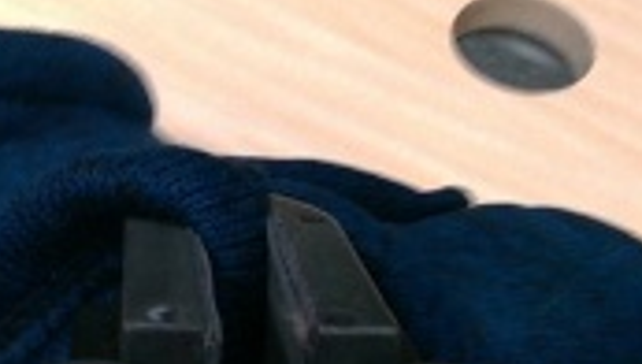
Comparing how far the point at (640,50) and the point at (172,321) are from the camera, the nearer is the point at (172,321).
The distance between the camera and the point at (625,139) comes out to 0.30 m.
Weighing the point at (187,273) against the point at (539,143) for camera distance, the nearer is the point at (187,273).
Between the point at (287,79) and the point at (38,339), the nearer to the camera turns out to be the point at (38,339).
The real-world distance between the point at (640,50) and the point at (625,139) is approximately 0.04 m.
